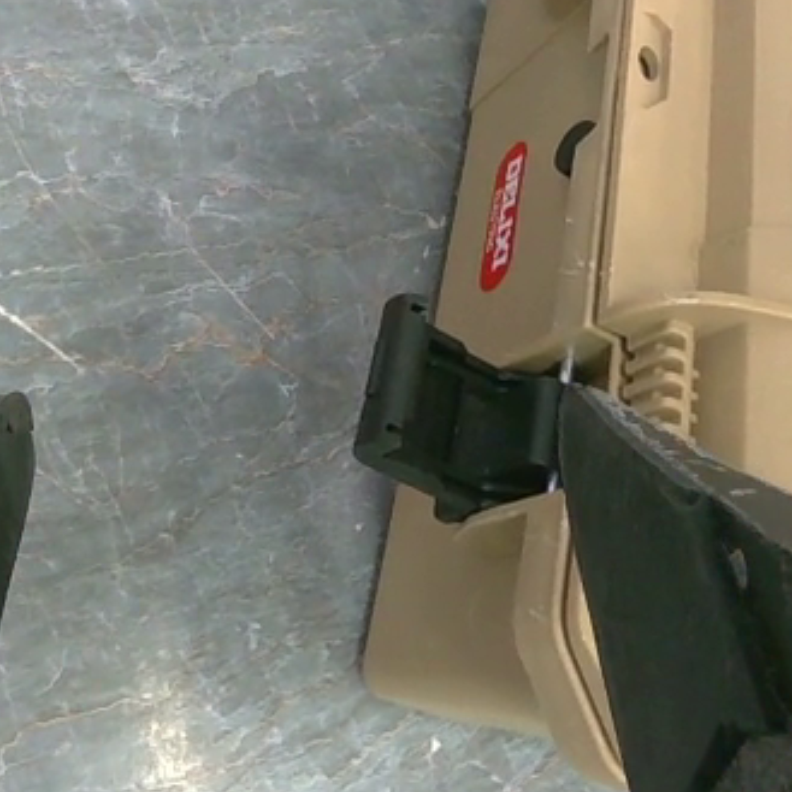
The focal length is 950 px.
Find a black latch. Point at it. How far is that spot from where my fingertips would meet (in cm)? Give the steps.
Where the fingertips would meet: pixel (295, 421), depth: about 14.9 cm
Black latch: pixel (456, 427), depth: about 28.5 cm
Ahead = object depth - fingertip depth = 28.5 - 14.9 = 13.6 cm
Right of the fingertips: about 4.7 cm
Down from the fingertips: about 2.0 cm
Total distance = sqrt(ahead^2 + right^2 + down^2) = sqrt(13.6^2 + 4.7^2 + 2.0^2) = 14.5 cm
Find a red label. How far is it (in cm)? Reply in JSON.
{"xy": [511, 174], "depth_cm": 39.7}
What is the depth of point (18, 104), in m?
0.420
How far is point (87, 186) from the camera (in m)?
0.421
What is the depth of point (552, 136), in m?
0.370
